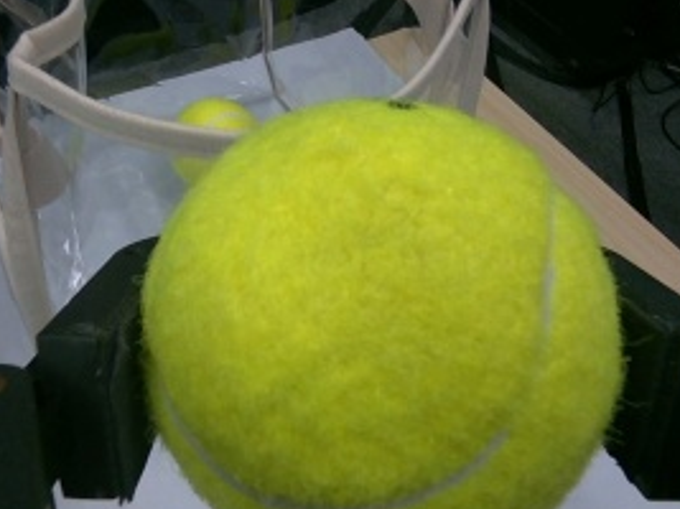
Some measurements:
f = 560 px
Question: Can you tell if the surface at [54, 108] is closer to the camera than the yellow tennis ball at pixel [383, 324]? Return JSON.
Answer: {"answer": false}

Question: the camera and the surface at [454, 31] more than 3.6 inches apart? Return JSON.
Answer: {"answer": true}

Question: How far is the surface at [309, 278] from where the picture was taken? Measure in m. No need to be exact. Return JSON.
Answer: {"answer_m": 0.06}

